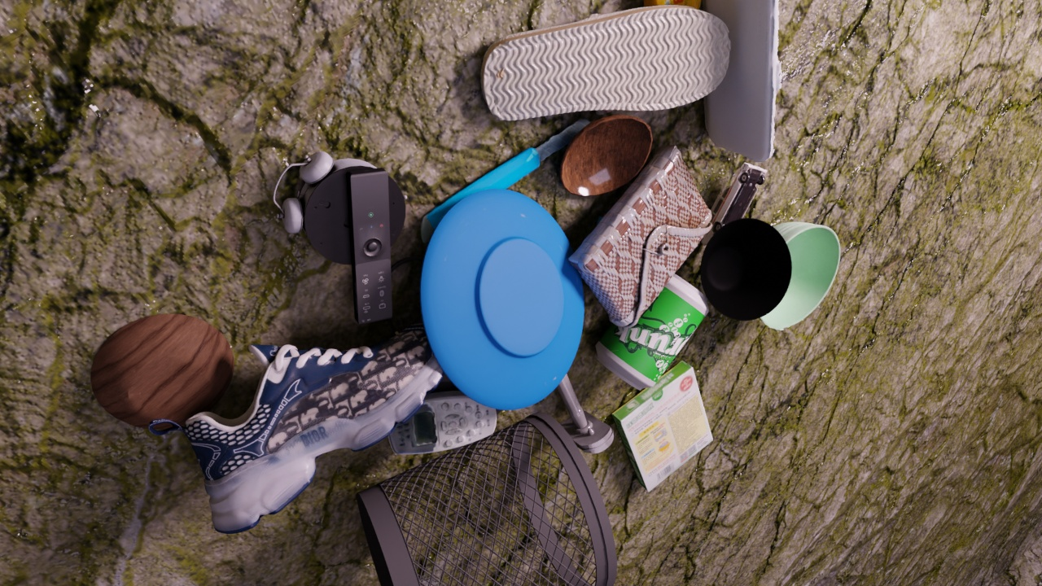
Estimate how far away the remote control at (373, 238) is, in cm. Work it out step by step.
Edges: (369, 171), (375, 321)
Physical span parallel to the image plane ≈ 13.8 cm
Span in the image = sqrt((375 - 369)^2 + (321 - 171)^2) = 150 px
Focal length ≈ 750 px
Distance = focal length * physical span / span in the image = 750 * 13.8 / 150 = 69.0 cm
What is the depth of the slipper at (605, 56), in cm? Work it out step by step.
Edges: (481, 71), (729, 53)
Physical span parallel to the image plane ≈ 24.9 cm
Span in the image = sqrt((729 - 481)^2 + (71 - 53)^2) = 249 px
Distance = focal length * physical span / span in the image = 750 * 24.9 / 249 = 75.0 cm
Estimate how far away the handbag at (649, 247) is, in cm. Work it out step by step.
Edges: (694, 179), (595, 296)
Physical span parallel to the image plane ≈ 17.3 cm
Span in the image = sqrt((694 - 595)^2 + (296 - 179)^2) = 153 px
Distance = focal length * physical span / span in the image = 750 * 17.3 / 153 = 84.8 cm
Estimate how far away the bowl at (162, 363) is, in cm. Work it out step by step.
Edges: (90, 372), (233, 372)
Physical span parallel to the image plane ≈ 12.9 cm
Span in the image = 233 - 90 = 143 px
Distance = focal length * physical span / span in the image = 750 * 12.9 / 143 = 67.7 cm
